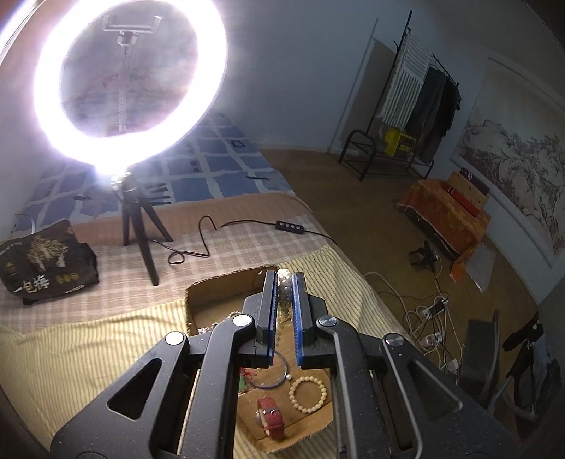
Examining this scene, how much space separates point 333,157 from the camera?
2083mm

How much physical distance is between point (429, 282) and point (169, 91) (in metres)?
1.362

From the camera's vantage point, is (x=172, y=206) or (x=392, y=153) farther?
(x=392, y=153)

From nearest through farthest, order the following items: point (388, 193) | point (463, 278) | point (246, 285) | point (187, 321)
point (187, 321)
point (246, 285)
point (463, 278)
point (388, 193)

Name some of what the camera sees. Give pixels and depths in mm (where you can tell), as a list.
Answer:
- tripod (138, 220): 296 mm
- dark printed bag (45, 261)
- cream bead bracelet (308, 393)
- long beaded necklace (283, 292)
- red-strap watch (271, 416)

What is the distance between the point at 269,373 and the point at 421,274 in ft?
3.707

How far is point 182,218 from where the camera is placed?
48.1 cm

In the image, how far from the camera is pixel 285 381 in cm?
26.4

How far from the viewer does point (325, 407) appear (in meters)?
0.236

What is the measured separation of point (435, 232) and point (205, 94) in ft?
5.544

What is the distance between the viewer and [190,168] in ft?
2.276

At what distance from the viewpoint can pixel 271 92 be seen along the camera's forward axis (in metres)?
1.486

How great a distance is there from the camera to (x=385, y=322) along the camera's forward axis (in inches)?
15.36

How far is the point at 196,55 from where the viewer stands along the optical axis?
0.609 ft

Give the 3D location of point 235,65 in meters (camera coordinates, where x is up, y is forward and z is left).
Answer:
(1.100, 1.213, 0.333)

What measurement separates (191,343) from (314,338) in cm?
4.6

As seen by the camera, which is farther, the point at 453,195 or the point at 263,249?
the point at 453,195

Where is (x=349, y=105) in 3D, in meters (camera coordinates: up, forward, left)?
(1.160, 1.861, -0.661)
